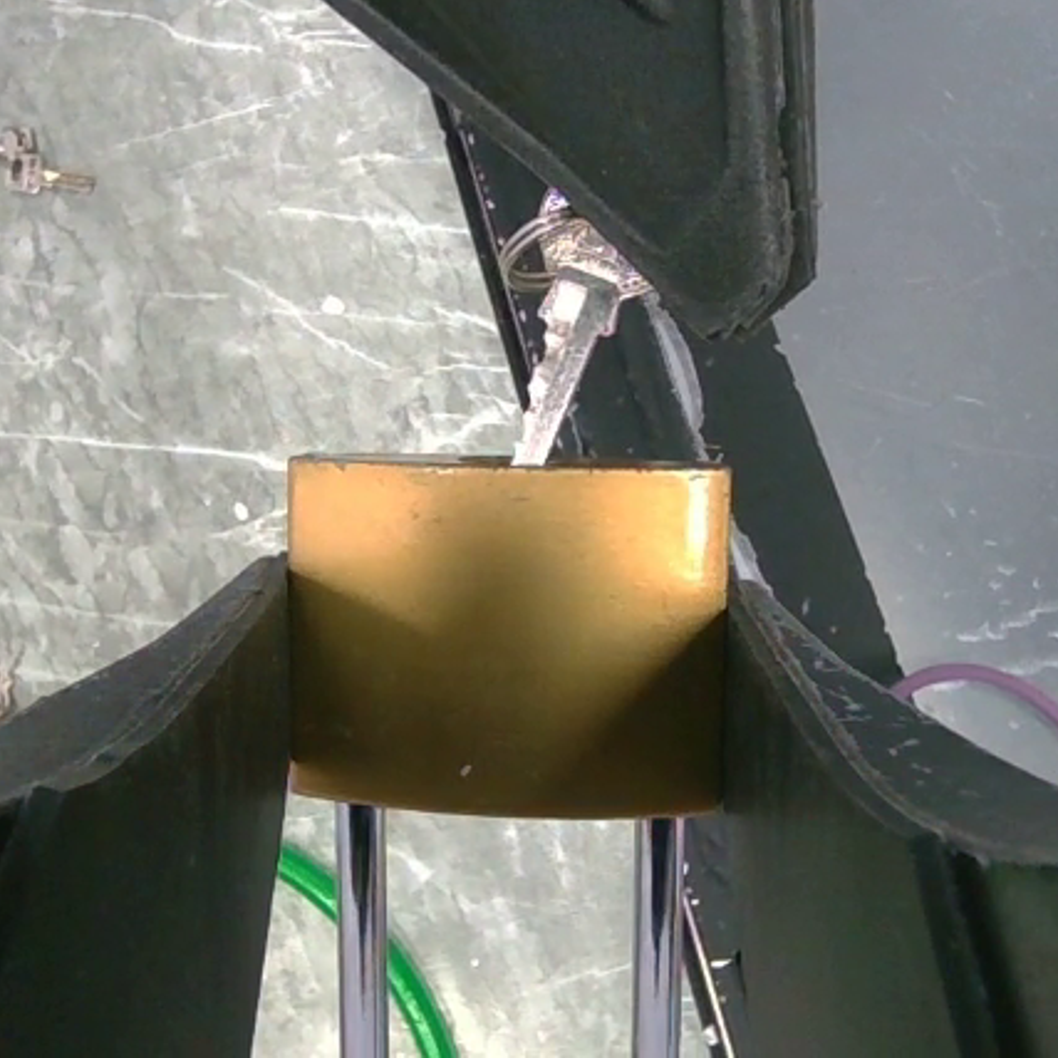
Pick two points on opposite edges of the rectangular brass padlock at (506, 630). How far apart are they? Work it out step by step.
Real size: about 4.4 cm
Edge pixels: (503, 816), (510, 464)
Size in pixels = sqrt((510 - 503)^2 + (816 - 464)^2) = 352 px
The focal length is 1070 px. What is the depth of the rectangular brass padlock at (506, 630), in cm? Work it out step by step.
Depth = focal length * real size / size in pixels = 1070 * 4.4 / 352 = 13.4 cm
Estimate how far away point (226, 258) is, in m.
0.512
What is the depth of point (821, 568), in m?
0.478
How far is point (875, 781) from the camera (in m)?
0.079
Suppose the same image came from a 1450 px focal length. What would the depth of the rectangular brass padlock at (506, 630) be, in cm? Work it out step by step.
Depth = focal length * real size / size in pixels = 1450 * 4.4 / 352 = 18.1 cm
